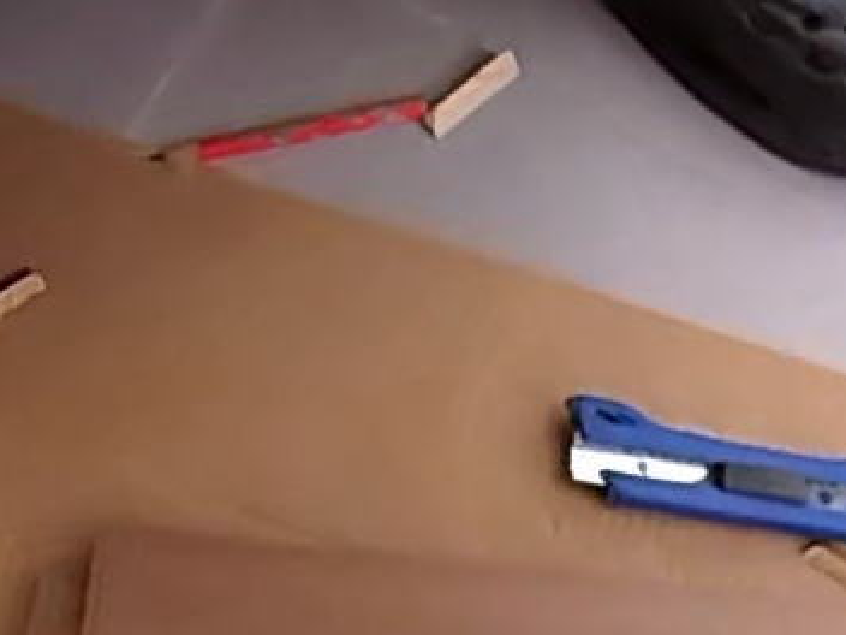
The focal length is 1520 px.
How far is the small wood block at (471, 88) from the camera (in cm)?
65.3
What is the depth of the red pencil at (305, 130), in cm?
64.9
